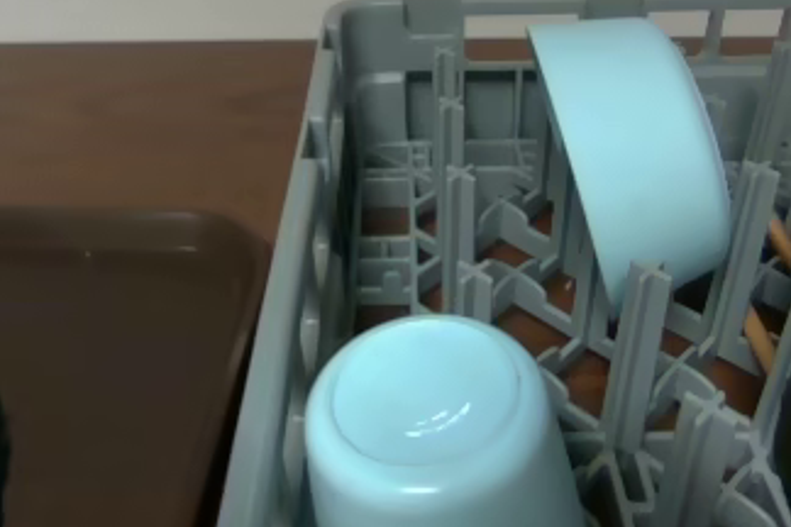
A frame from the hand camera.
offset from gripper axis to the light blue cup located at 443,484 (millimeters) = right 14, down 57
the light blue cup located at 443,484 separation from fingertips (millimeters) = 74
